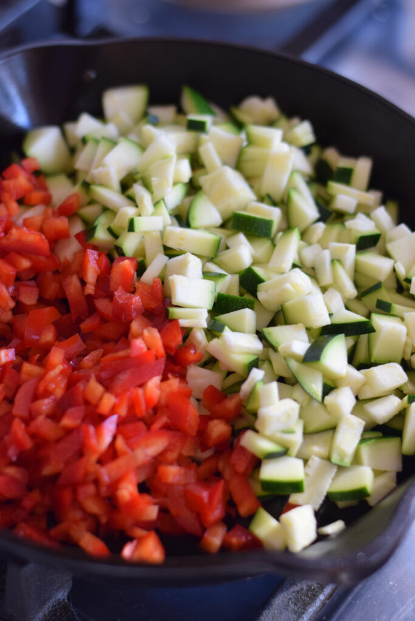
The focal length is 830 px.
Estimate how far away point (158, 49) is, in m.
0.33
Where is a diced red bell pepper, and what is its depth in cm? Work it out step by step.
Location: (206, 501)
Edge pixels: (195, 483), (218, 520)
Size in the image = sqrt((218 - 195)^2 + (520 - 483)^2) = 44 px
True size: about 1.3 cm
Depth = focal length * true size / size in the image = 830 * 1.3 / 44 = 24.5 cm
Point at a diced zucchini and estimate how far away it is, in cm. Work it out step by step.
Location: (191, 241)
Edge pixels: (163, 234), (218, 247)
Size in the image = sqrt((218 - 163)^2 + (247 - 234)^2) = 57 px
True size: about 1.9 cm
Depth = focal length * true size / size in the image = 830 * 1.9 / 57 = 27.7 cm
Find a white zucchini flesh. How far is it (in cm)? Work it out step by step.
Location: (315, 483)
Edge pixels: (304, 504), (325, 459)
Size in the image = sqrt((325 - 304)^2 + (504 - 459)^2) = 50 px
True size: about 1.5 cm
Depth = focal length * true size / size in the image = 830 * 1.5 / 50 = 24.9 cm
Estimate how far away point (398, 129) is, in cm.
30.4
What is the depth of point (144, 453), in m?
0.24
